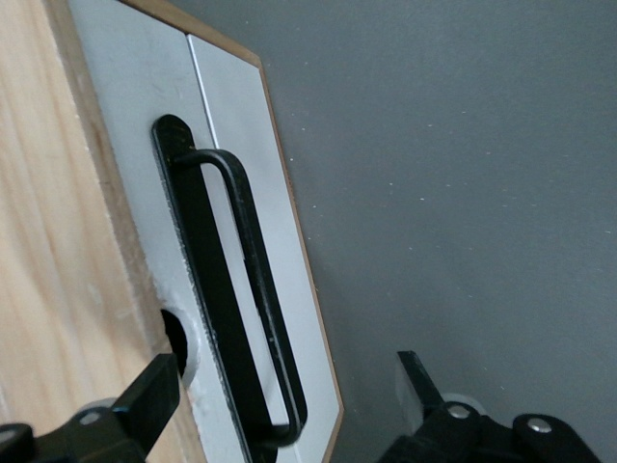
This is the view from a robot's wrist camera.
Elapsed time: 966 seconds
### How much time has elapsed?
966 seconds

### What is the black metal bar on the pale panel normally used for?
It is normally gripped to pull or push something open or shut.

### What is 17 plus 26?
43

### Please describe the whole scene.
A wooden box or cabinet with a pale, silvery front stands on the left, and a black metal pull is fixed to that front. Behind it is a plain grey surface with small light specks. Two black gripper fingers with visible screws poke in along the bottom edge.

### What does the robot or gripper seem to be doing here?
It seems to be reaching toward a wooden box or cabinet, perhaps to open or close it.

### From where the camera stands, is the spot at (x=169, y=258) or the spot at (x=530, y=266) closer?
the spot at (x=169, y=258)

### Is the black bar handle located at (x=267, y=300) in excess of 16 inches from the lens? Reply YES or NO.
NO

